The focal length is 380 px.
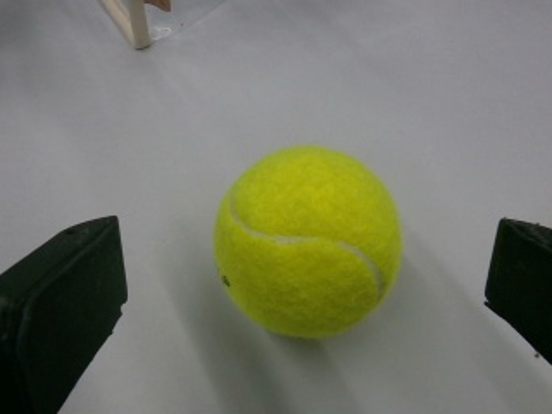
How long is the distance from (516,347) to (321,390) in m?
0.08

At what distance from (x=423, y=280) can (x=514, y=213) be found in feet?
0.22

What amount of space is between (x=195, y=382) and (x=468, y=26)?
11.53 inches

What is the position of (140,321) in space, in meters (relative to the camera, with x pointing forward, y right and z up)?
(0.153, -0.055, -0.047)

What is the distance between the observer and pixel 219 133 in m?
0.21

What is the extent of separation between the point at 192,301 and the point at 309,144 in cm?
10.4

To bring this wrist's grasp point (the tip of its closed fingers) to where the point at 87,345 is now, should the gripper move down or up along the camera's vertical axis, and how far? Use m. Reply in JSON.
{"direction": "down", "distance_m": 0.020}

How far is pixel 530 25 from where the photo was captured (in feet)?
0.91

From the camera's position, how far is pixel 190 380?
14.3 centimetres

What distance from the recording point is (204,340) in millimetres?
151

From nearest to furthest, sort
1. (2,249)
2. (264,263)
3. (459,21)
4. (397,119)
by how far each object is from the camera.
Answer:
(264,263)
(2,249)
(397,119)
(459,21)

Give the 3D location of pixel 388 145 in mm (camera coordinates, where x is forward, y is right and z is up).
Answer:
(209, 63, 34)

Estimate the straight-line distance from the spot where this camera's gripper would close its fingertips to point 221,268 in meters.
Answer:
0.03

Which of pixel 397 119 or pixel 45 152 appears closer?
pixel 45 152

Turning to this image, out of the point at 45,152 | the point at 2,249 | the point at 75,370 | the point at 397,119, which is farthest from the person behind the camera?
the point at 397,119

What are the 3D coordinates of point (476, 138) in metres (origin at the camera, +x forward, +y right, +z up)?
(0.215, 0.115, 0.039)

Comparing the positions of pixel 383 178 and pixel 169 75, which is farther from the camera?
pixel 169 75

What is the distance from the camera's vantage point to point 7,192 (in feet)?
0.59

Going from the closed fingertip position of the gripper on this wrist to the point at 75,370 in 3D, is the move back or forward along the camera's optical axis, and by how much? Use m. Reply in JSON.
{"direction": "back", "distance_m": 0.046}

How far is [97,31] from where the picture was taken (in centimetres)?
25.0

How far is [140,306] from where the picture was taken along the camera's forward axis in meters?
0.16

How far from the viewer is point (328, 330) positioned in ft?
0.39

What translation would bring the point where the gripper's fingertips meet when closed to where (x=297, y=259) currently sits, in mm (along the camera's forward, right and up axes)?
(-7, -2, -8)

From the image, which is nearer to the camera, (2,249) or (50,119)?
(2,249)

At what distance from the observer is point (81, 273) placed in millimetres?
70

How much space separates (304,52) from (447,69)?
0.10m

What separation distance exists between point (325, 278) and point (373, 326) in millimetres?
65
